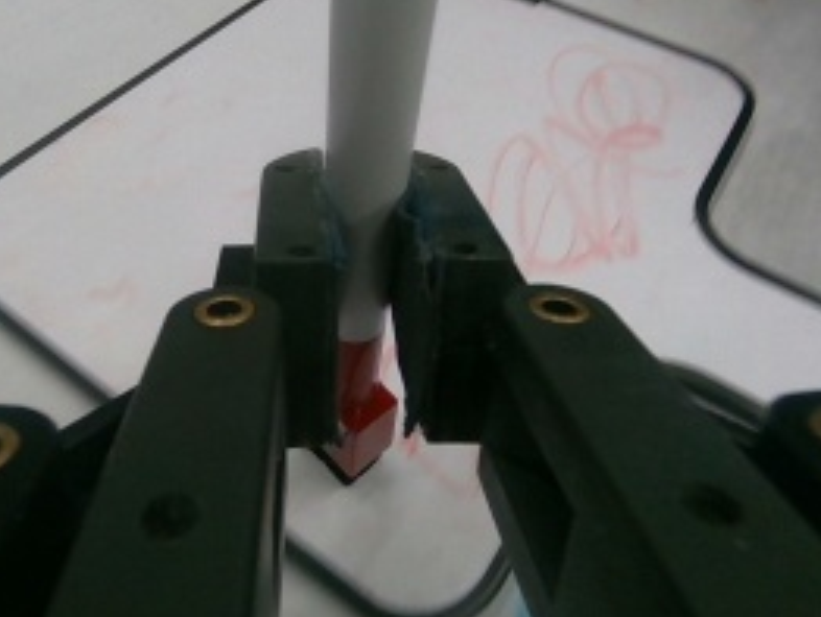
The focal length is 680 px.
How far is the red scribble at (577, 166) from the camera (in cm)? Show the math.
Actual size ≈ 3.6 cm
Endpoints: (505, 143), (630, 183)
Apparent size = √((630 − 505)² + (183 − 143)²) = 131 px
Depth = focal length × actual size ÷ apparent size = 680 × 3.6 ÷ 131 = 18.7 cm
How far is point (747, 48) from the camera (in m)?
0.238
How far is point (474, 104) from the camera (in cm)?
20.9
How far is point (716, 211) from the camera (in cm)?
18.7
